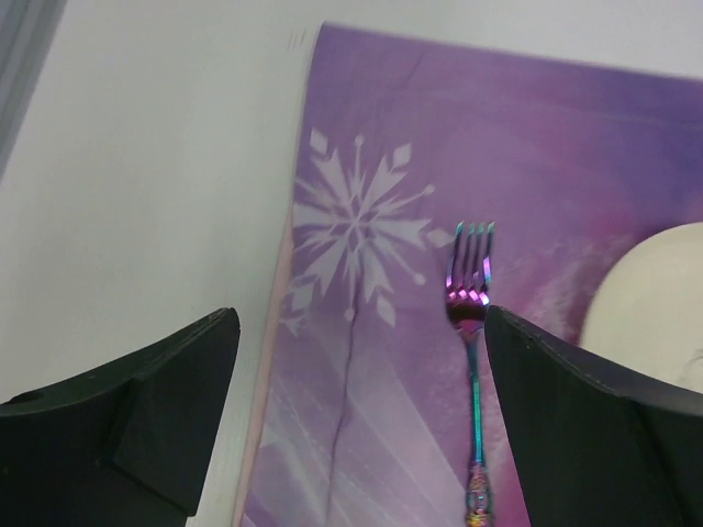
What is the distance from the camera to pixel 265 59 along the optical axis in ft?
0.968

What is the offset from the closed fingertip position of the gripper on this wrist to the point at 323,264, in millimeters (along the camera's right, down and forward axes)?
(-21, -19, 113)

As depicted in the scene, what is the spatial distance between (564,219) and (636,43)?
16.0cm

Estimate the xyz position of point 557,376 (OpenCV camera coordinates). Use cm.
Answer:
(4.4, 2.5, 9.4)

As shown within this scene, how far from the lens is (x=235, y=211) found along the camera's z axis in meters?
0.268

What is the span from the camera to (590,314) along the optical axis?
247 mm

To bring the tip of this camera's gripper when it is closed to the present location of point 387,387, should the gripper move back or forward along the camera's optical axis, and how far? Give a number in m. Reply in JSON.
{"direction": "forward", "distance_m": 0.099}

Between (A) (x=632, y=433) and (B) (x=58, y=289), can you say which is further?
(B) (x=58, y=289)

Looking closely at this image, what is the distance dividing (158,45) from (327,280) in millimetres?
203

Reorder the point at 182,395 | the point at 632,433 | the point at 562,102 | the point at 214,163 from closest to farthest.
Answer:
the point at 632,433 < the point at 182,395 < the point at 214,163 < the point at 562,102

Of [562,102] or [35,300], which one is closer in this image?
[35,300]

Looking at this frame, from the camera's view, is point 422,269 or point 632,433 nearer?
point 632,433

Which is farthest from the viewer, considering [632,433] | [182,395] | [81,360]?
[81,360]

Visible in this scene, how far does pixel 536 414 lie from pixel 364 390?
15.2 centimetres

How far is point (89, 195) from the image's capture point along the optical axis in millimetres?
266

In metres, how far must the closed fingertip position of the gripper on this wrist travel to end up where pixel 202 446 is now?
0.062

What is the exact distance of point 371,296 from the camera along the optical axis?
0.259 metres

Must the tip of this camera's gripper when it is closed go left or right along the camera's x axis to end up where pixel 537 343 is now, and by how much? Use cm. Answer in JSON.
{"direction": "right", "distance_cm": 4.4}

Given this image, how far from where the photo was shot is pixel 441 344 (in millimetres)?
256

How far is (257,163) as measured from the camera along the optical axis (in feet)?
0.908

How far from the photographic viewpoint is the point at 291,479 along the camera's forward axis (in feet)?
0.770

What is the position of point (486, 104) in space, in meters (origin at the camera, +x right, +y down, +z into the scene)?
(0.089, -0.111, 0.296)

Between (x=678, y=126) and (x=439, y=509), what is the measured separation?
0.997 feet

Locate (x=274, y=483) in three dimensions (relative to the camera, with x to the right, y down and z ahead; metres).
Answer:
(-0.046, 0.120, 0.234)

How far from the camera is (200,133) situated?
0.280 meters

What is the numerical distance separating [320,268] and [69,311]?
14.9 cm

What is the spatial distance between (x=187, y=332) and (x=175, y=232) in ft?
0.535
